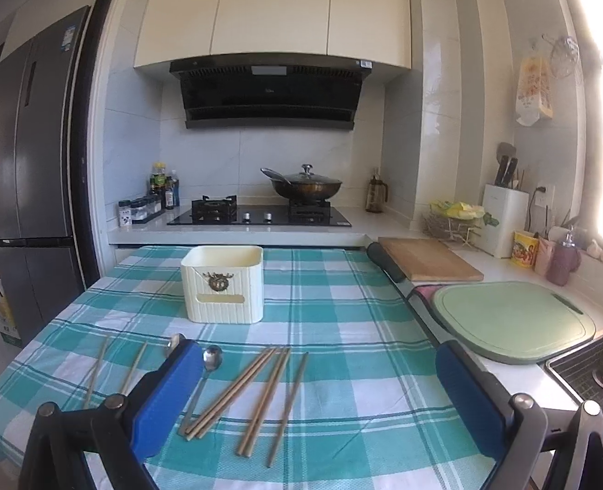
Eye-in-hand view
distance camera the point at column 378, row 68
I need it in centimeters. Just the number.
109.9
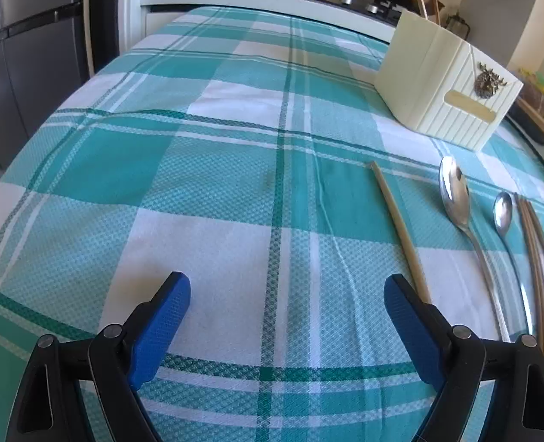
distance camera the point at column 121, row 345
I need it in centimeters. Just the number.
6.7
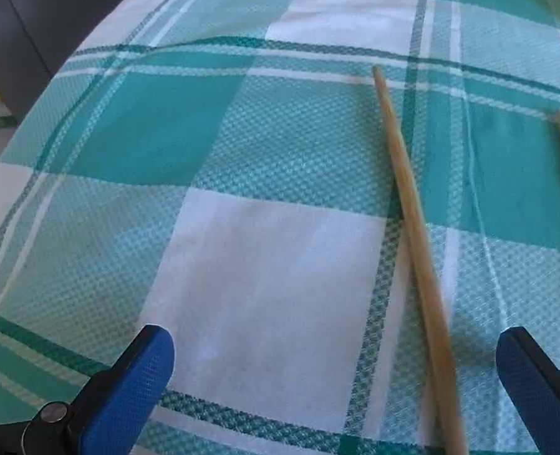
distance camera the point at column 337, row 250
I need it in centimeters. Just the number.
13.1
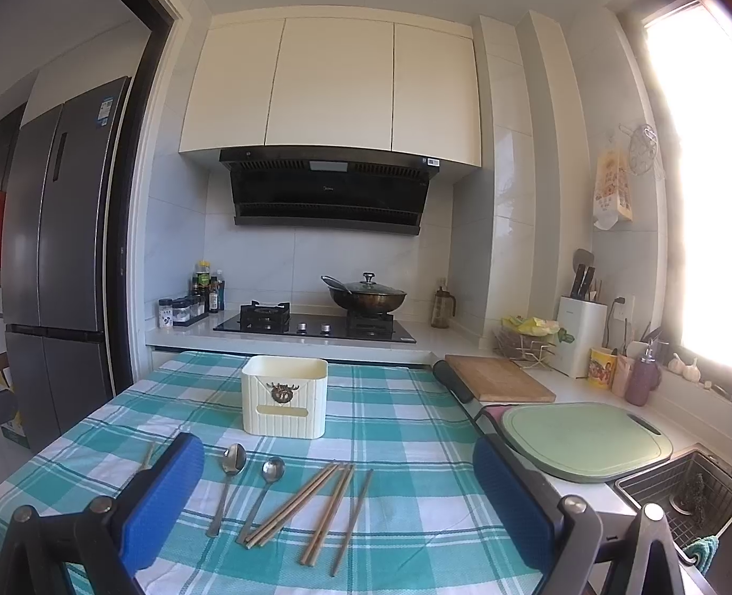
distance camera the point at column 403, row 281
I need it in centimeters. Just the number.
165.4
